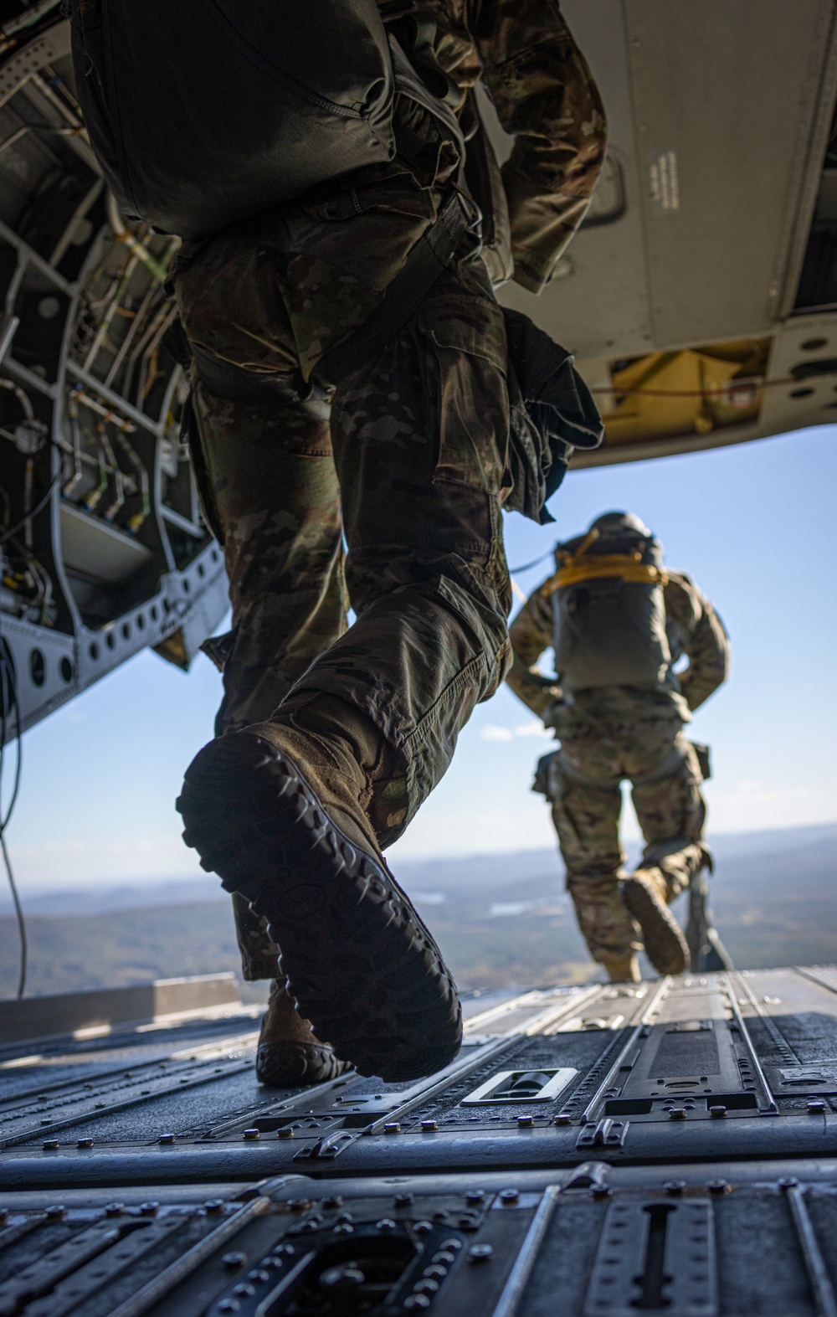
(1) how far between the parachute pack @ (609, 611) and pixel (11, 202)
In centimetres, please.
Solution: About 216.2 cm apart.
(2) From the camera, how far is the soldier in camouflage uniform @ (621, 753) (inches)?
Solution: Estimated at 184.1 in.
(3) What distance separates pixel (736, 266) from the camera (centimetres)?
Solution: Depth: 365.1 cm.
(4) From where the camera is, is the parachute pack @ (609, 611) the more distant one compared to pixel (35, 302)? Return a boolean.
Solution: true
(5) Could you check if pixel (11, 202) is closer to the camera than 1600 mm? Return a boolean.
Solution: false
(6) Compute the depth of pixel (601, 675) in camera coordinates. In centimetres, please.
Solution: Looks like 462.6 cm.
